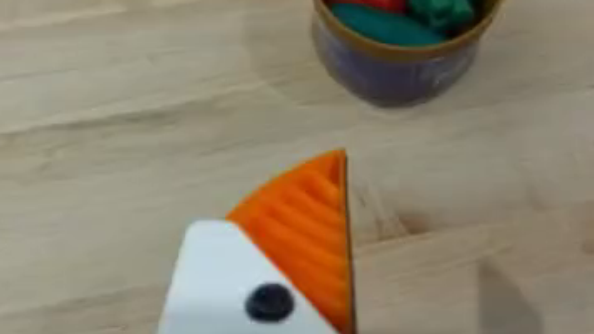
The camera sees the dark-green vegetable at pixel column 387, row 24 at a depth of 16.2 inches.
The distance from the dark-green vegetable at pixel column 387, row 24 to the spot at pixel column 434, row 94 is 3.4 inches.
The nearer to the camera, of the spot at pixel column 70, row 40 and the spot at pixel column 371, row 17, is the spot at pixel column 371, row 17.
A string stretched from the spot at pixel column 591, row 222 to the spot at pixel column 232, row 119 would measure 11.0 inches.
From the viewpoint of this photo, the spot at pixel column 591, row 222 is 16.8 inches away.
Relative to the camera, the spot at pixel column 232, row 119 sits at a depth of 18.7 inches.
